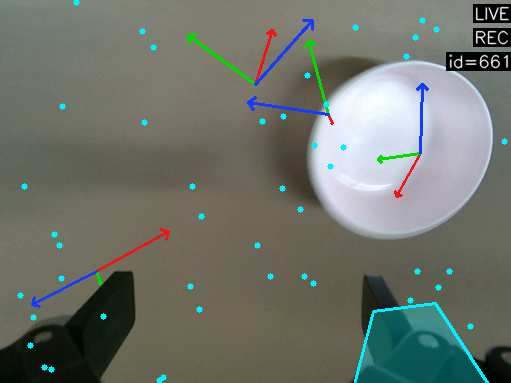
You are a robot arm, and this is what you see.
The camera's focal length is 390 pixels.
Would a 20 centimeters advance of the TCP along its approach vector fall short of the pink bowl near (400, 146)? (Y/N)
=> N
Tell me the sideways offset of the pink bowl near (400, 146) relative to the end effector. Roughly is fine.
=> Right 10 centimeters
